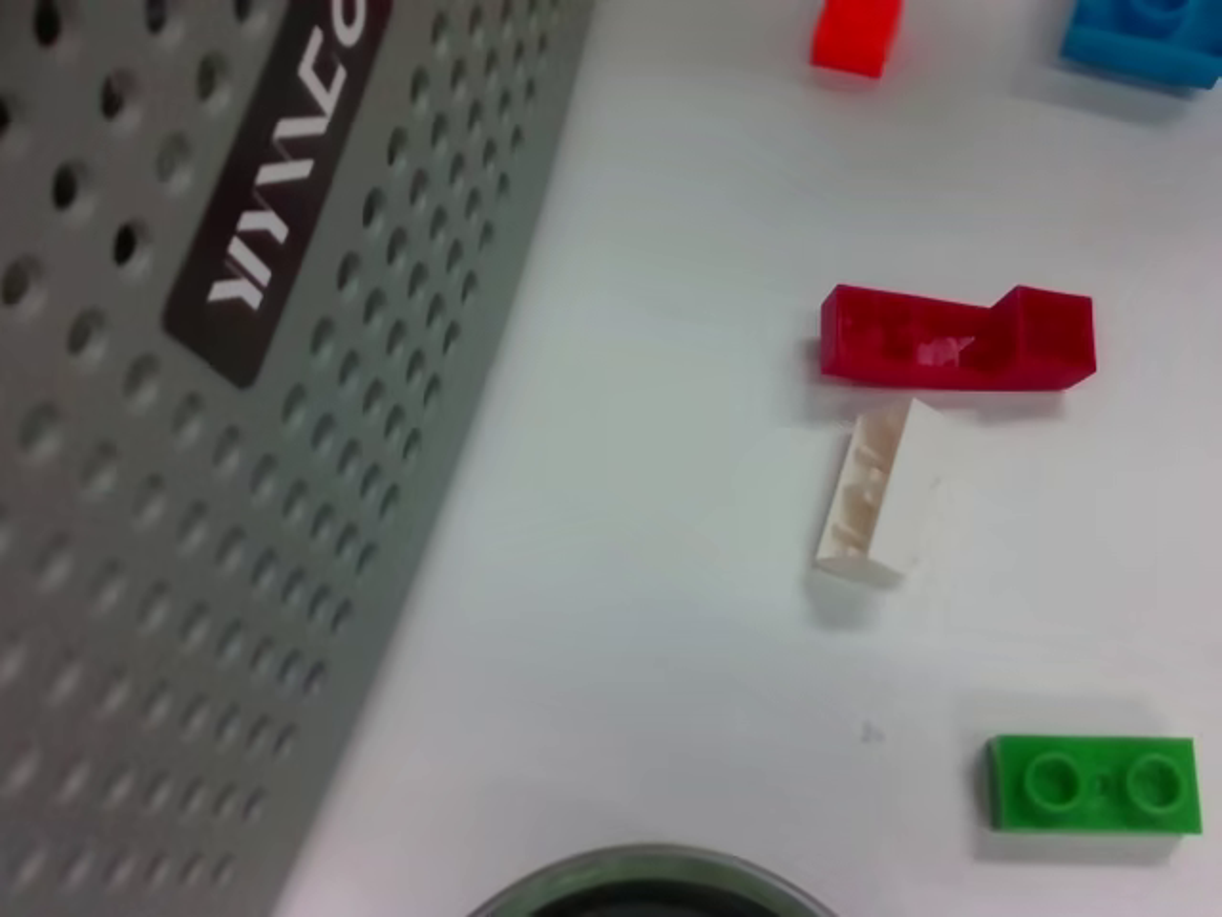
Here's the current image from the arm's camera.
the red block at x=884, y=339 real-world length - 5 centimetres
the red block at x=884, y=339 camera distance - 22 centimetres
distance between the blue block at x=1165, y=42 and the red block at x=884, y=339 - 9 centimetres
